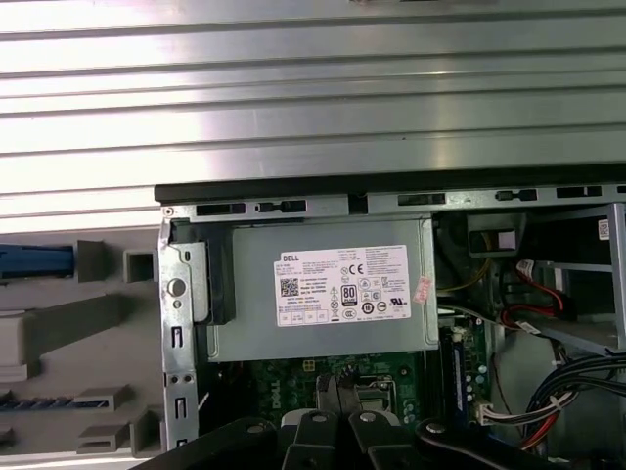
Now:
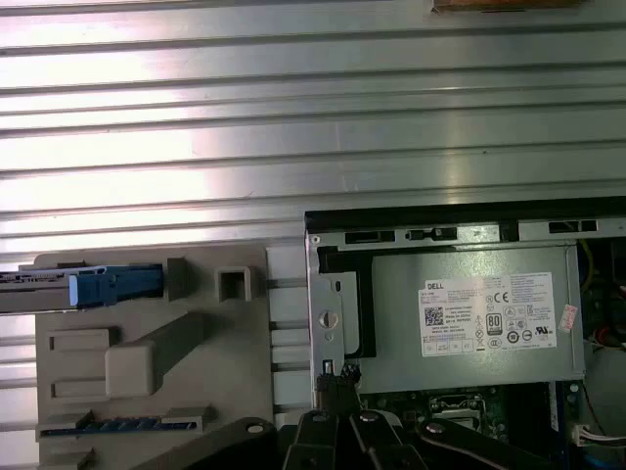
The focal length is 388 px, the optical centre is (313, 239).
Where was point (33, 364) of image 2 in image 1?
out of view
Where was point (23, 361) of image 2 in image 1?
out of view
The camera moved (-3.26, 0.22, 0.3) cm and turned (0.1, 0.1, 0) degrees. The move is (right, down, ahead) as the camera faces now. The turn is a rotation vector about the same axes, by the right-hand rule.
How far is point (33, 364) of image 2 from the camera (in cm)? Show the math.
Same point in image 1: out of view, so can't triangulate
Depth ≈ 35.4 cm
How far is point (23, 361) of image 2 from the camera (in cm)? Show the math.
Same point in image 1: out of view, so can't triangulate
Depth ≈ 35.6 cm
